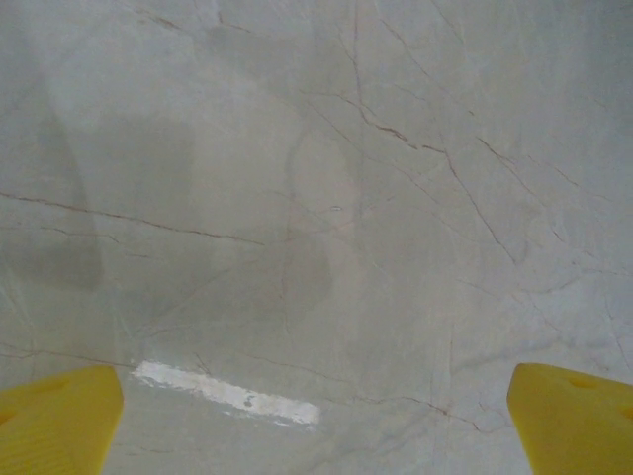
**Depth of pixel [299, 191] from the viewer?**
114 mm

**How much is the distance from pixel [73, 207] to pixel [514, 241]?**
153 mm

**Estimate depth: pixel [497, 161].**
144 mm

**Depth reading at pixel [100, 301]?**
98 mm

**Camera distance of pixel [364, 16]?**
113 mm

